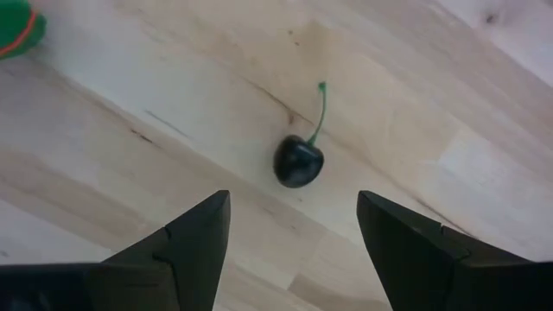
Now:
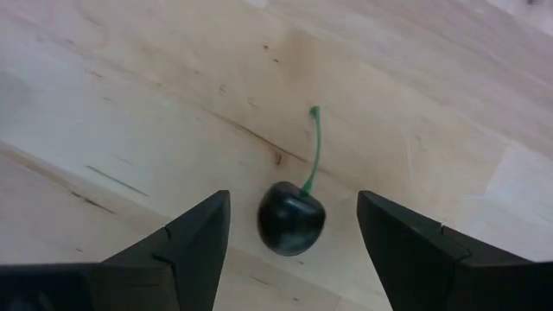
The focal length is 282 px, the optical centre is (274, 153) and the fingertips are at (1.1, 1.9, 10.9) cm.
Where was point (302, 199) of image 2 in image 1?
[309, 146]
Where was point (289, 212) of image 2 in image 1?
[297, 156]
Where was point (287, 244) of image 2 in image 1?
[293, 179]
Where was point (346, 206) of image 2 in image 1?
[338, 160]
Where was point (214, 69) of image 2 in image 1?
[249, 45]
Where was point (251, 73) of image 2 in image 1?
[277, 51]
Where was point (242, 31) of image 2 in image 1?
[273, 18]
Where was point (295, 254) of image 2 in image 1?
[298, 186]
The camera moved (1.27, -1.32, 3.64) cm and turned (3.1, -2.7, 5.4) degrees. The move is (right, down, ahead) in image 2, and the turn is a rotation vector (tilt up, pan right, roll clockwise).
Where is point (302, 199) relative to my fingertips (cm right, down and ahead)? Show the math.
Same point in image 1: (309, 146)
Lens distortion: small
With the camera's turn undone = (309, 146) rotated by (-3.1, 2.7, -5.4) degrees = (322, 157)
Parallax in y = 157 - 199 = -42 px
Pixels from centre = 157 - 153 = 4 px
Depth = (focal length * move down - pixels from centre * move ahead) / parallax = (282 * (-1.32) - 4 * 3.64) / (-42) = (-372.24 - 14.56) / (-42) = -386.8 / (-42) = 9.2 cm
Right of the camera = (x - centre x) * depth / focal length = (302 - 274) * 9.2 / 282 = 0.9 cm
Down from the camera = (y - centre y) * depth / focal length = (199 - 153) * 9.2 / 282 = 1.5 cm
From the fingertips = (right, down, depth) - fingertips = (0.9, 1.5, 9.2) - (1.1, 1.9, 10.9) = (-0.2, -0.4, -1.7) cm
Between the fingers? yes
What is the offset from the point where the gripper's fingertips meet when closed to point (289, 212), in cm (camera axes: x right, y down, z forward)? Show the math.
Same point in image 1: (297, 156)
Lens distortion: small
With the camera's turn undone = (297, 156) rotated by (-3.1, 2.7, -5.4) degrees = (311, 168)
Parallax in y = 168 - 212 = -44 px
Pixels from centre = 168 - 153 = 15 px
Depth = (focal length * move down - pixels from centre * move ahead) / parallax = (282 * (-1.32) - 15 * 3.64) / (-44) = (-372.24 - 54.6) / (-44) = -426.84 / (-44) = 9.7 cm
Right of the camera = (x - centre x) * depth / focal length = (289 - 274) * 9.7 / 282 = 0.5 cm
Down from the camera = (y - centre y) * depth / focal length = (212 - 153) * 9.7 / 282 = 2.0 cm
From the fingertips = (right, down, depth) - fingertips = (0.5, 2.0, 9.7) - (1.1, 1.9, 10.9) = (-0.6, 0.1, -1.2) cm
Between the fingers? yes
